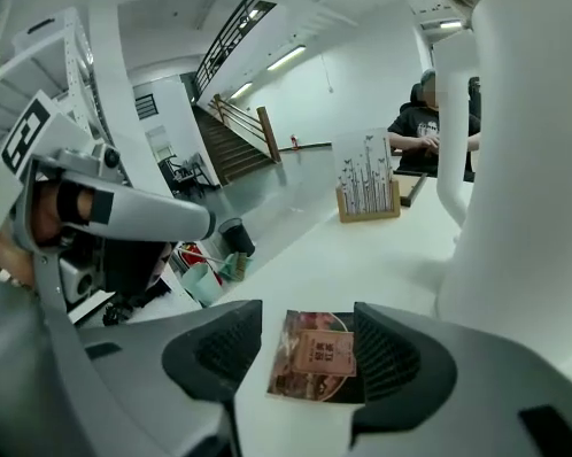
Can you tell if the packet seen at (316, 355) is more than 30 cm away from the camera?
No.
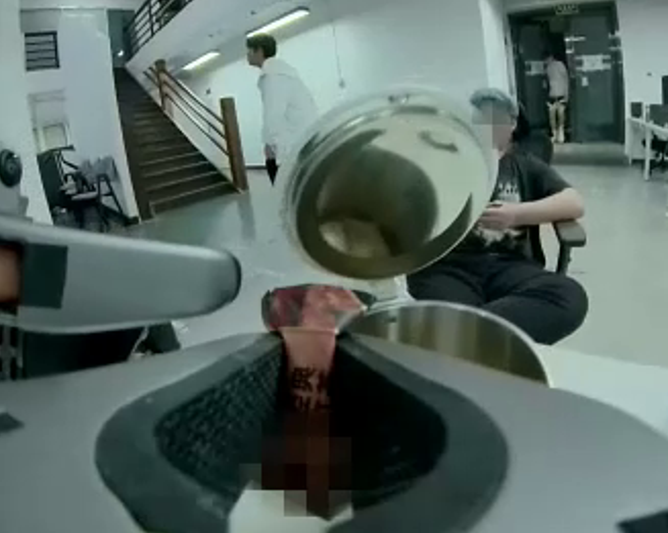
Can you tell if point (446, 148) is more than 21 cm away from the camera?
No.
